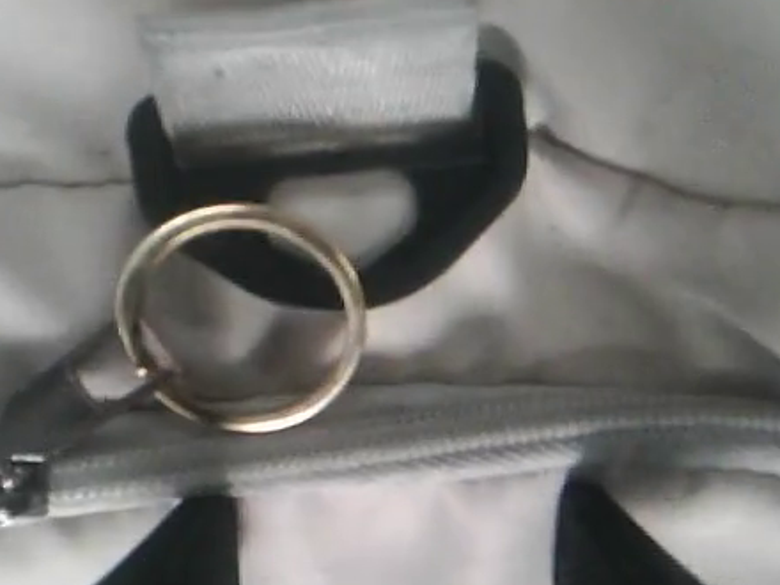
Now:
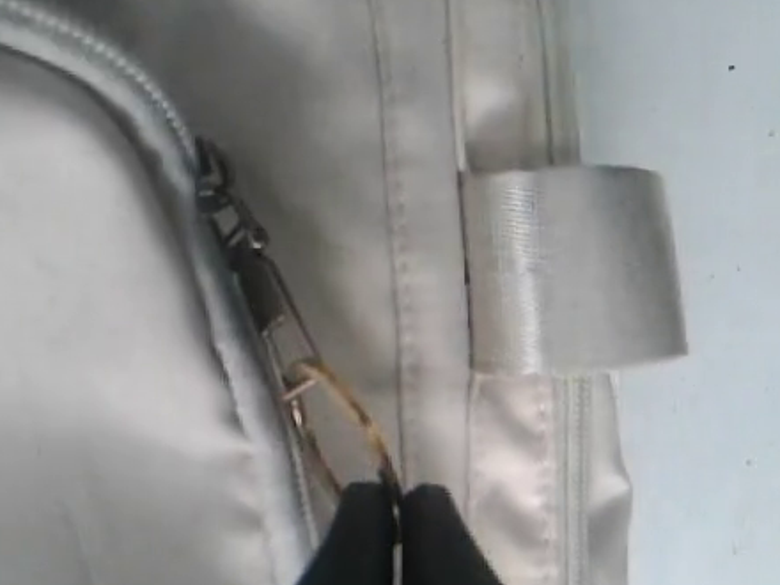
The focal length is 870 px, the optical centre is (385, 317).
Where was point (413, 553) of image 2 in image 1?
on the gripper
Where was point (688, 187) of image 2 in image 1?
out of view
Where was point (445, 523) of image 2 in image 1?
on the gripper
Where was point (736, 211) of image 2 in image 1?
out of view
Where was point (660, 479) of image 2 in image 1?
out of view
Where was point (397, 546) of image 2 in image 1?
on the gripper
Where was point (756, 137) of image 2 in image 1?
out of view
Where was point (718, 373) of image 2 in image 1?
out of view
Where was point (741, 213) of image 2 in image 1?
out of view
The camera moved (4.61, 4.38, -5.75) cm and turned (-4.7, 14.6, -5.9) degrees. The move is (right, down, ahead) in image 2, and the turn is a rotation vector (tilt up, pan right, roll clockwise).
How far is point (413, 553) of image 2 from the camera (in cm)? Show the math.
Same point in image 1: it moves with the camera, so can't triangulate
Depth ≈ 9.6 cm
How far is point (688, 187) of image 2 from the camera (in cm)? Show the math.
Same point in image 1: out of view, so can't triangulate
Depth ≈ 29.1 cm
